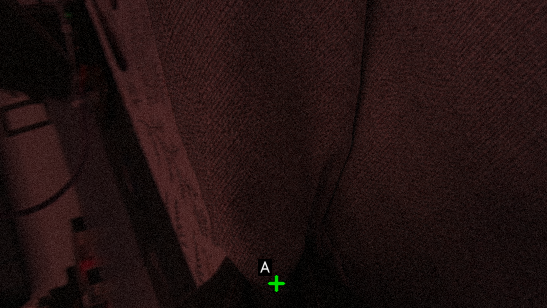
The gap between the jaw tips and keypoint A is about 4.3cm.
